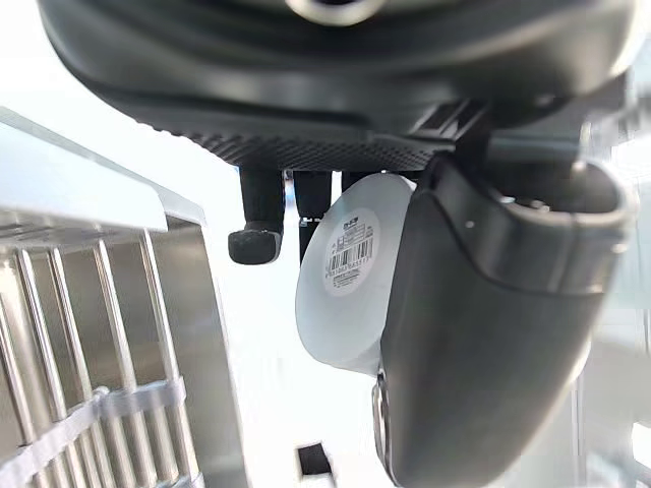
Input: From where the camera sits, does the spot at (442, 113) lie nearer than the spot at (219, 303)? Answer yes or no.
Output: yes
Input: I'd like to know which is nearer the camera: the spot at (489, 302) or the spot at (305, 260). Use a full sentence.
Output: Depth-wise, of the spot at (489, 302) and the spot at (305, 260), the nearer is the spot at (489, 302).
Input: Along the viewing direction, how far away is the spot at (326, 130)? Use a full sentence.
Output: The camera sees the spot at (326, 130) at a depth of 5.3cm.
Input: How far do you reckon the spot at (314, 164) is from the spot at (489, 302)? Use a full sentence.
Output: A straight line from the spot at (314, 164) to the spot at (489, 302) would be 6.7cm long.
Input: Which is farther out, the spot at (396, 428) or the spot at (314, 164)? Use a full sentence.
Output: Between the spot at (314, 164) and the spot at (396, 428), the one that lies farther from the camera is the spot at (314, 164).
